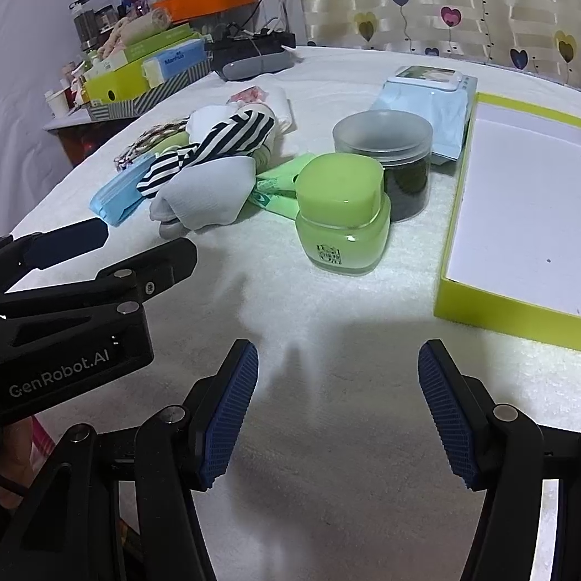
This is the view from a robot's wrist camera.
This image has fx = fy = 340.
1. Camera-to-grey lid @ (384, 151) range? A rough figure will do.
198 millimetres.
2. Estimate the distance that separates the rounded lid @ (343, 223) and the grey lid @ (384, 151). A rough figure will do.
56 millimetres.
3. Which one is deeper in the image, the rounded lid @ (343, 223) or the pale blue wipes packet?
The pale blue wipes packet.
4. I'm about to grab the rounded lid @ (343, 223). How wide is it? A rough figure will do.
47 millimetres.
